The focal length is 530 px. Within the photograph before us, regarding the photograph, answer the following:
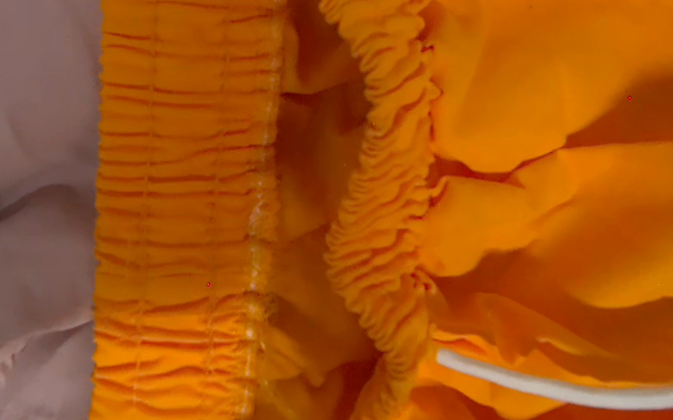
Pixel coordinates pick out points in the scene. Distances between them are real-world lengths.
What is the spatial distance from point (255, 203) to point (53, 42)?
0.06m

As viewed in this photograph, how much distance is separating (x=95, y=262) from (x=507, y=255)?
111mm

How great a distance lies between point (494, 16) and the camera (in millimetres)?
144

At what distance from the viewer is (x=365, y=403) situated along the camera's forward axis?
14.2 cm

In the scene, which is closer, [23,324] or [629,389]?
[23,324]

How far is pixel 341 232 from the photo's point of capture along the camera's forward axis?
0.13 meters

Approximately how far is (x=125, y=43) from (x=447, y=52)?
3.11 inches

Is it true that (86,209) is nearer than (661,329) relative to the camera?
Yes

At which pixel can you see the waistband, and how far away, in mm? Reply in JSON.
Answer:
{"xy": [180, 110], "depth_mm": 121}

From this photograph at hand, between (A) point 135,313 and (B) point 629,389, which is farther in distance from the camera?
(B) point 629,389

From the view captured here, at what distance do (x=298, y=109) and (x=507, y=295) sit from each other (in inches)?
2.91

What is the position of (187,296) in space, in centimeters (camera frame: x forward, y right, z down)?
(13.0, -3.8, 2.0)

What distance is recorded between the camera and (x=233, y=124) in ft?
0.41

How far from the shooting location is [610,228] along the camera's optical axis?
0.519 ft

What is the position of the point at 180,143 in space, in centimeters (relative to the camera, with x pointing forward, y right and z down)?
(12.3, -3.8, -1.5)

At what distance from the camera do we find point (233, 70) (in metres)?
0.12

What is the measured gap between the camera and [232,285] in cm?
13.1

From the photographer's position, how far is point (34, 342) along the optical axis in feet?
0.51
